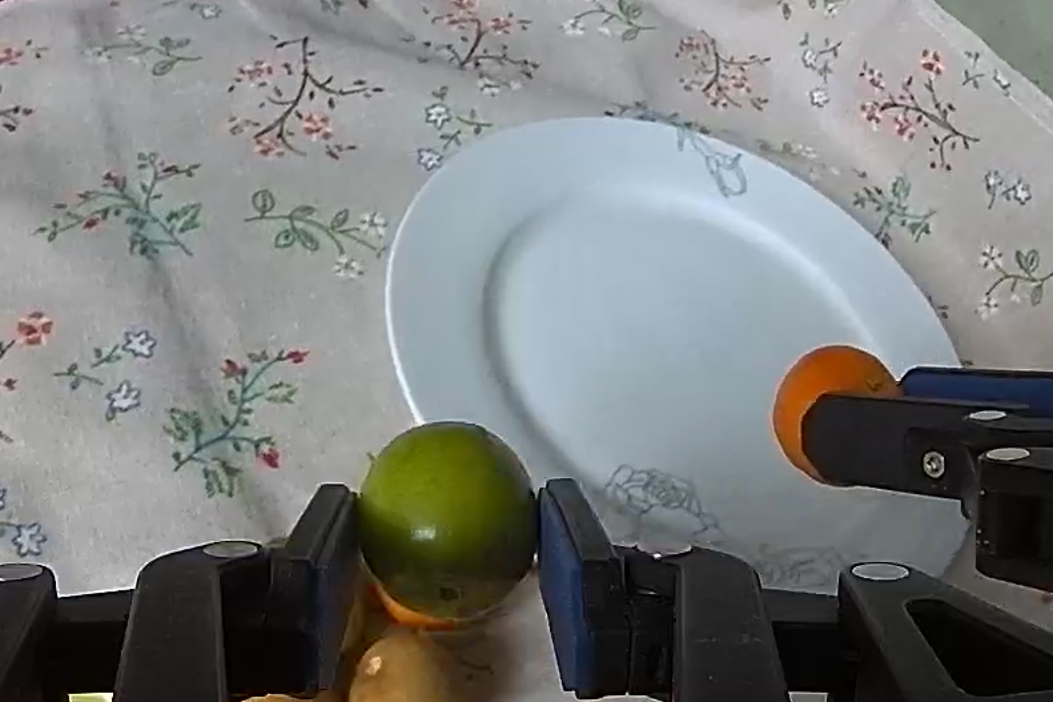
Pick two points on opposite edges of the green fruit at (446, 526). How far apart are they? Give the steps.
Actual span ≈ 3.0 cm
Edges: (446, 424), (446, 621)
Span in the image = 621 − 424 = 197 px
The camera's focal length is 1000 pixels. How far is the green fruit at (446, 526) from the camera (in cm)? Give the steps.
Distance from the camera = focal length × actual span / span in the image = 1000 × 3.0 / 197 = 15.2 cm
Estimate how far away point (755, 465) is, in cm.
28.7
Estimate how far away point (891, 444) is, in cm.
16.7
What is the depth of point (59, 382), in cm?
25.1
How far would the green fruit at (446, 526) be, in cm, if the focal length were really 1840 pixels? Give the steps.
Distance from the camera = focal length × actual span / span in the image = 1840 × 3.0 / 197 = 28.0 cm
